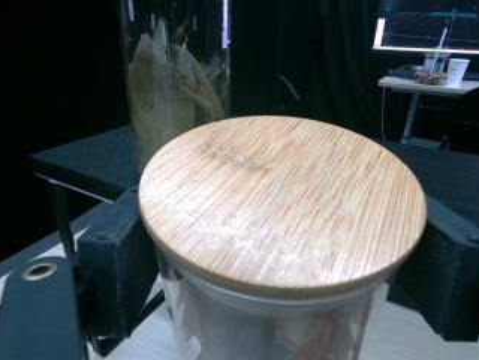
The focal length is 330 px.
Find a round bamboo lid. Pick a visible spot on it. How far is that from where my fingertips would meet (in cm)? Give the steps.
Where the fingertips would meet: at (267, 198), depth ≈ 11.2 cm
Round bamboo lid: at (283, 204), depth ≈ 6.0 cm
Ahead = object depth - fingertip depth = 6.0 - 11.2 = -5.2 cm
Right of the fingertips ≈ -0.1 cm
Down from the fingertips ≈ -0.2 cm
Total distance = √(ahead² + right² + down²) = √((-5.2)² + (-0.1)² + (-0.2)²) = 5.2 cm
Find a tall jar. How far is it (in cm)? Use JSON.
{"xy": [175, 30], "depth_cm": 16.8}
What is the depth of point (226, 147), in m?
0.076
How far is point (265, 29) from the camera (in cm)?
150.9
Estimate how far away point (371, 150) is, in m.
0.075
